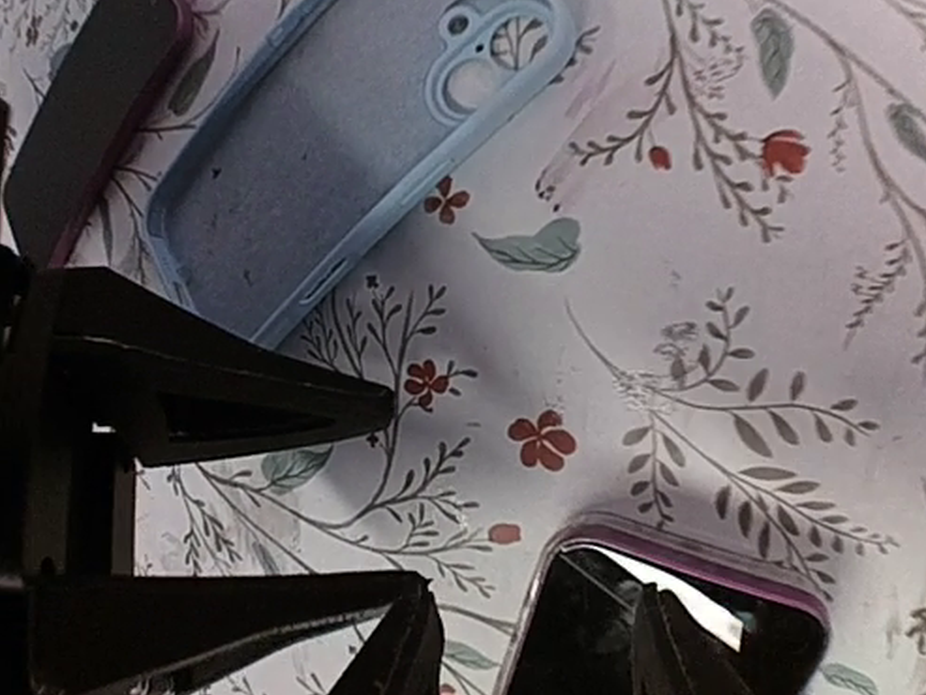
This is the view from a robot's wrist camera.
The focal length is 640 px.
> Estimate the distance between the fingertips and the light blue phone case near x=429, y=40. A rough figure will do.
15 cm.
